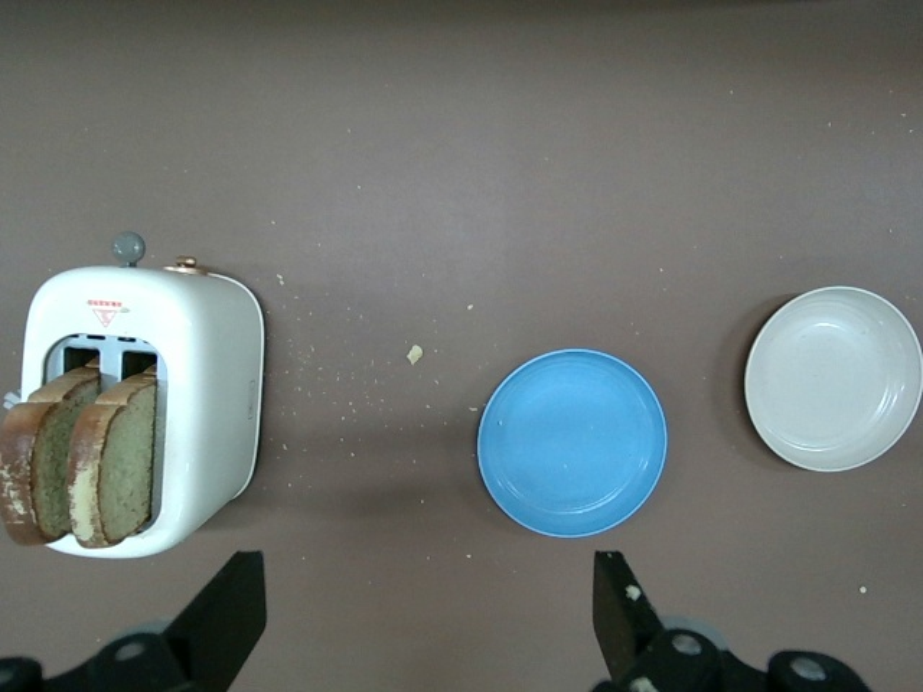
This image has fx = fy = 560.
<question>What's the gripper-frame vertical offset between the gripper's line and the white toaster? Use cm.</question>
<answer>up: 1.5</answer>
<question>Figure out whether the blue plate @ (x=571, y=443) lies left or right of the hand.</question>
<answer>right</answer>
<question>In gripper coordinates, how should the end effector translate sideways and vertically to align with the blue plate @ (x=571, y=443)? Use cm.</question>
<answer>right: 12.2, down: 7.2</answer>
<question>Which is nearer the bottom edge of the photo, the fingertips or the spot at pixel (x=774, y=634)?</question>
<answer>The spot at pixel (x=774, y=634)</answer>
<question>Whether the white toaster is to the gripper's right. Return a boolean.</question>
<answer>False</answer>
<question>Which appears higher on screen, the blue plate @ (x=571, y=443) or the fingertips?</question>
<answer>The blue plate @ (x=571, y=443)</answer>
